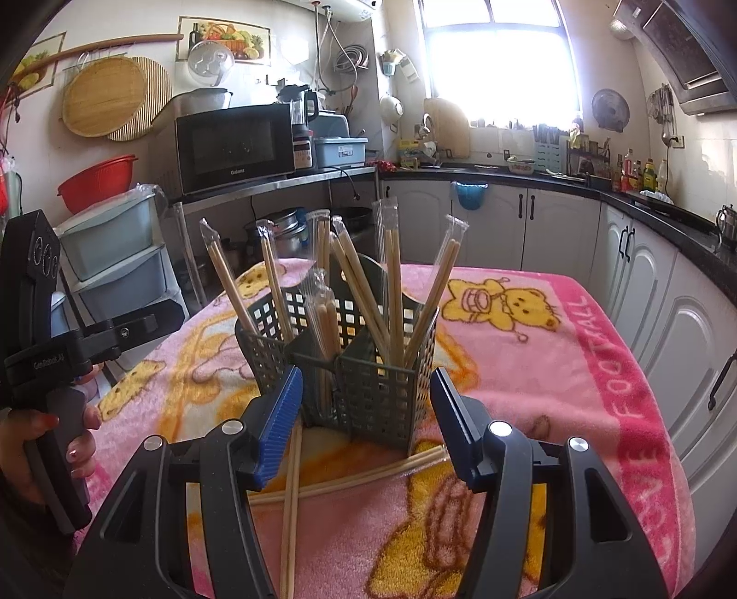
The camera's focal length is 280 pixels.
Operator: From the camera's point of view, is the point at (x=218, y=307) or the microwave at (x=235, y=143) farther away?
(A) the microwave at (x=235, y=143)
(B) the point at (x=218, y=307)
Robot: (A) the microwave at (x=235, y=143)
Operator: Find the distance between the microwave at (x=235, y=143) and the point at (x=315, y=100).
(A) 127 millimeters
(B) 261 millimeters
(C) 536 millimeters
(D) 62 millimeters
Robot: (C) 536 millimeters
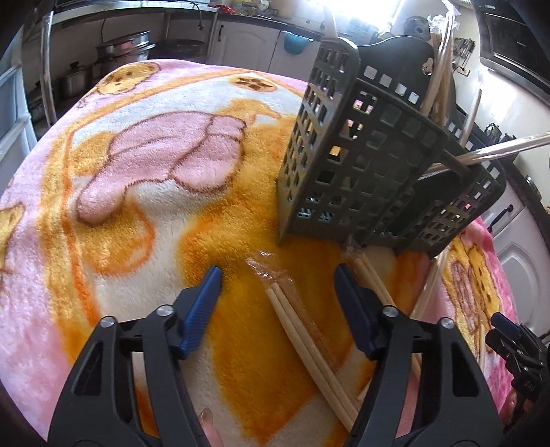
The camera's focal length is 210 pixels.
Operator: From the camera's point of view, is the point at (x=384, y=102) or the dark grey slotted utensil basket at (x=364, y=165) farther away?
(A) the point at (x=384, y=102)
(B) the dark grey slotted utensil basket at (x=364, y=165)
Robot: (B) the dark grey slotted utensil basket at (x=364, y=165)
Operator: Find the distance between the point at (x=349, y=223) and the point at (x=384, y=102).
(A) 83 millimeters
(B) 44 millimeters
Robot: (A) 83 millimeters
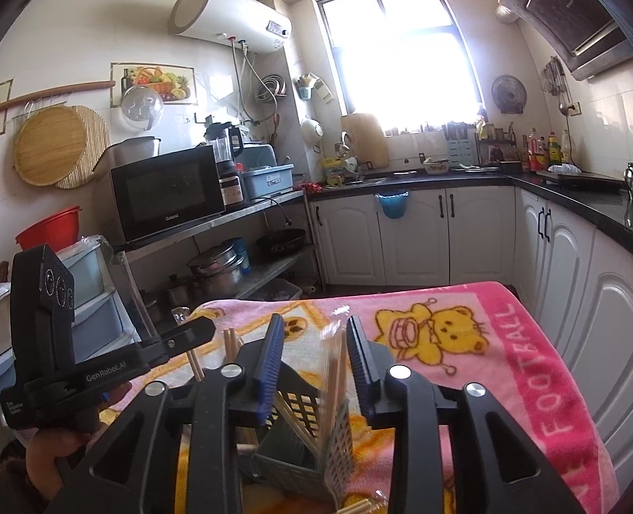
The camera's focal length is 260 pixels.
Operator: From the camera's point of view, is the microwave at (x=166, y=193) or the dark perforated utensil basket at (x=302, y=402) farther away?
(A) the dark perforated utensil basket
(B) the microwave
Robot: (B) the microwave
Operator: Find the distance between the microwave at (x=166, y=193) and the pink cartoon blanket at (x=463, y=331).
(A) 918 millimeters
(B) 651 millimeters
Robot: (A) 918 millimeters
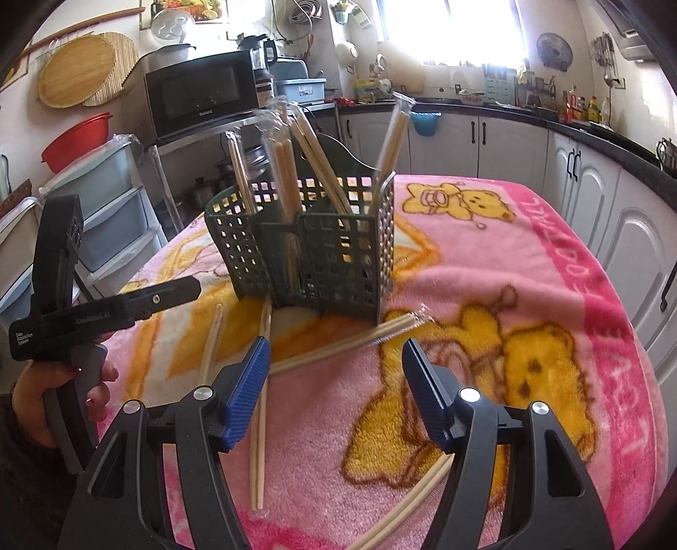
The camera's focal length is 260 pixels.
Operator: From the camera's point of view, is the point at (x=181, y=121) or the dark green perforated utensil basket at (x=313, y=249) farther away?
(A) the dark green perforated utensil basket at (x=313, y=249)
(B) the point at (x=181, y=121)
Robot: (B) the point at (x=181, y=121)
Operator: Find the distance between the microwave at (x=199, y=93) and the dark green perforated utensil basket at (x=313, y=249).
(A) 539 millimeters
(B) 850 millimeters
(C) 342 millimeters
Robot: (B) 850 millimeters
